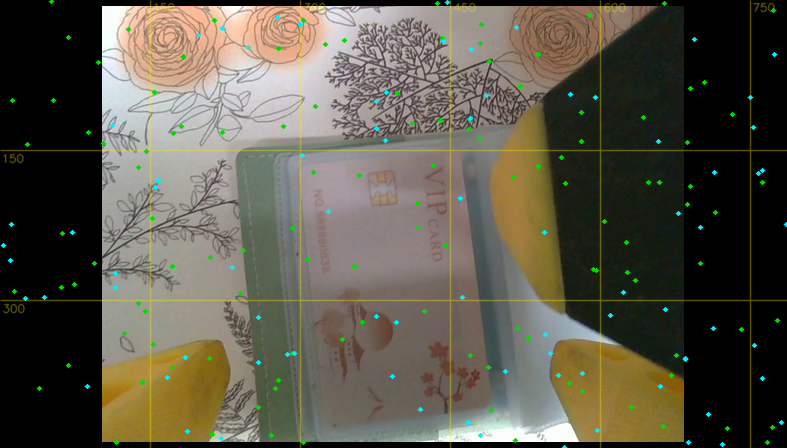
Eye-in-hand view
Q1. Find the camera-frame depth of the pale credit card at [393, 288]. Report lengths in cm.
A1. 11.7

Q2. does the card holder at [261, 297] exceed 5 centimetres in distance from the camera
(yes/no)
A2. yes

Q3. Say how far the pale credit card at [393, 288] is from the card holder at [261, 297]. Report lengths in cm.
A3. 4.7

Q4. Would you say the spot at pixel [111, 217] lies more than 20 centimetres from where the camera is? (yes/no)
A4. no

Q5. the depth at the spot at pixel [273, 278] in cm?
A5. 12.5

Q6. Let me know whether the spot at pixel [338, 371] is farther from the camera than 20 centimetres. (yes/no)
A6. no

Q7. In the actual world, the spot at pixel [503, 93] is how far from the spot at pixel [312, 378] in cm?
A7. 12.2

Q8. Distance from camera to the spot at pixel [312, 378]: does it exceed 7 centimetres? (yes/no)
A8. yes

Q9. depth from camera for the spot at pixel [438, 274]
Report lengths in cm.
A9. 11.9

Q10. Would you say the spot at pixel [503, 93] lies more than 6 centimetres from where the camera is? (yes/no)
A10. yes

